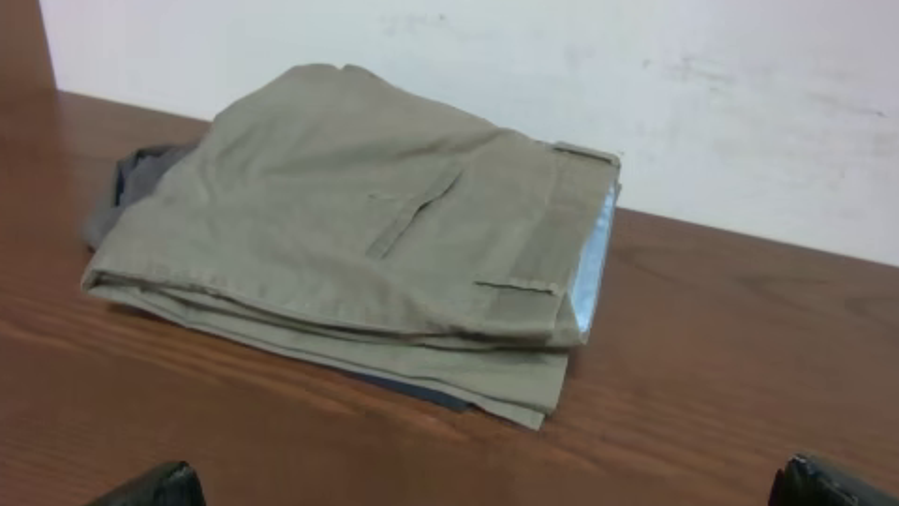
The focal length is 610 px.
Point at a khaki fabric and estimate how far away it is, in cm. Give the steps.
Position in the image: (358, 237)
Edges: (174, 168), (570, 284)
Size in pixels = sqrt((570 - 174)**2 + (284 - 168)**2) = 413 px
Actual size ~ 26.3 cm
Depth = focal length * actual size / size in pixels = 610 * 26.3 / 413 = 38.8 cm
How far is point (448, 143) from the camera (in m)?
0.44
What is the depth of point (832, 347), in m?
0.45
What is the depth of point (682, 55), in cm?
52.4
